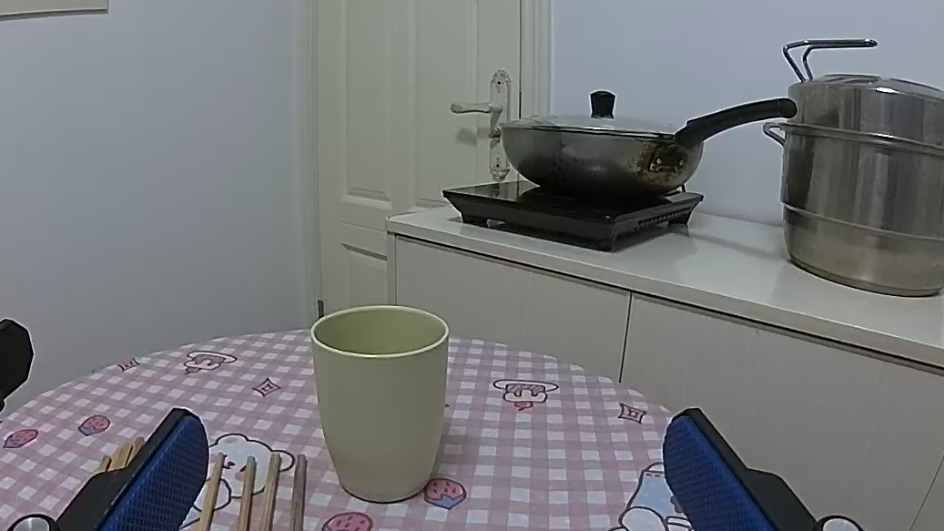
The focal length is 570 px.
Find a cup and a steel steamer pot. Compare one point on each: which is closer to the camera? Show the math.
Cup: pixel (380, 402), depth ≈ 28.7 cm
Steel steamer pot: pixel (878, 192), depth ≈ 46.5 cm
Comparison: 28.7 < 46.5
Closer to the camera: cup
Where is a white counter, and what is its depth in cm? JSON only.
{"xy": [847, 292], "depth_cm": 49.5}
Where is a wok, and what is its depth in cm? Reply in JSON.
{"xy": [601, 151], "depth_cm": 70.5}
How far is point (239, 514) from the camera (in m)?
0.289
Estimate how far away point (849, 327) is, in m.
0.400
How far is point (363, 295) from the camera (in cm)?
174.3
